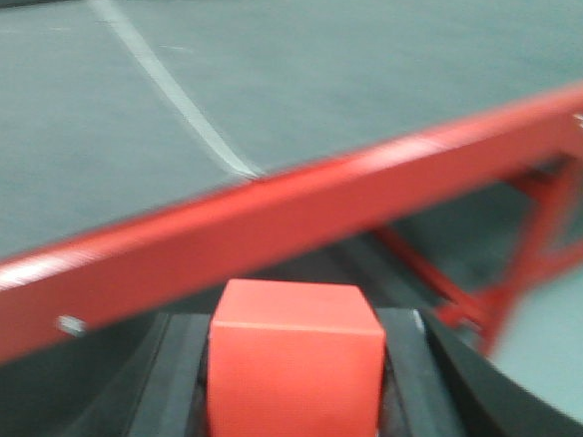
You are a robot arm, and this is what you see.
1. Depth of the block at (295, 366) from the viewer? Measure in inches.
3.6 in.
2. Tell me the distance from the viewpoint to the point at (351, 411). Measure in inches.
3.8 in.
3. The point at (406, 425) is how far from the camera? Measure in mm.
88 mm.
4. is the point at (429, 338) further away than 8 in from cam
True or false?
False.
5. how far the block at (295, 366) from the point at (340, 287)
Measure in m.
0.031 m.
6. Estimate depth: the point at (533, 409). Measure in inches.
2.9 in.
